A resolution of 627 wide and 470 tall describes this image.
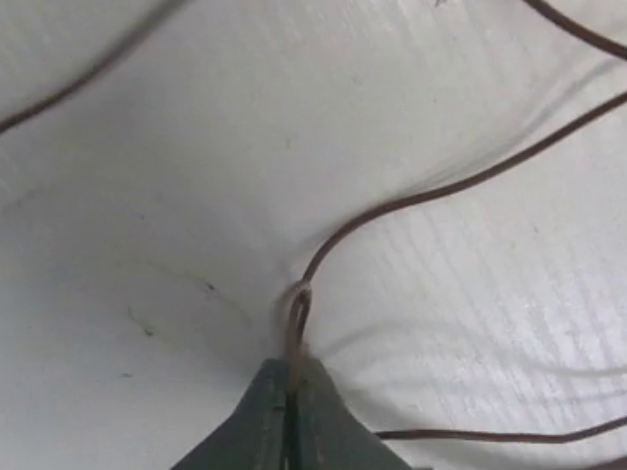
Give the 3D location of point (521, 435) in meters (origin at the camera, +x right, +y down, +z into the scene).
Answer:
(0.051, 0.049, 0.165)

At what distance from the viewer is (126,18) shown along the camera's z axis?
121mm

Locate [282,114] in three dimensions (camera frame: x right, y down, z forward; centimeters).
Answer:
(-0.6, -2.2, 13.0)

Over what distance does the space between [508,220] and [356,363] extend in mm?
46

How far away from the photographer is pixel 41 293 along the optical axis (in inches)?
5.54

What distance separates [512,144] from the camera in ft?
0.444

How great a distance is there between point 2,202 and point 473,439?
4.67 inches

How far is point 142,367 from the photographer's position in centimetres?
15.0

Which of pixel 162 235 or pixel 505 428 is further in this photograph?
pixel 505 428

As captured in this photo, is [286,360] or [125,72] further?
[286,360]

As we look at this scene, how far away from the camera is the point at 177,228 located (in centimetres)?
13.8

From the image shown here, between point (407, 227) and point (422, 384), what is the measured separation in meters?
0.040

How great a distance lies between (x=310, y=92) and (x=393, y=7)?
0.067ft

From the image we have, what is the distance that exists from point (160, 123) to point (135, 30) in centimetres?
1.7

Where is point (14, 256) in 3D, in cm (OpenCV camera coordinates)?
(-6.1, 0.4, 13.7)

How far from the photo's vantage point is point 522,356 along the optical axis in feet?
0.510

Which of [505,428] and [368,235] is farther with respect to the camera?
[505,428]

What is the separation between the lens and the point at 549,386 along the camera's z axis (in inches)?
6.26

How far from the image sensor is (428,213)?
0.140 metres

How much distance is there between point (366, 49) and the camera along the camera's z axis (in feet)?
0.415

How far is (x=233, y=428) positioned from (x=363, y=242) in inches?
2.12
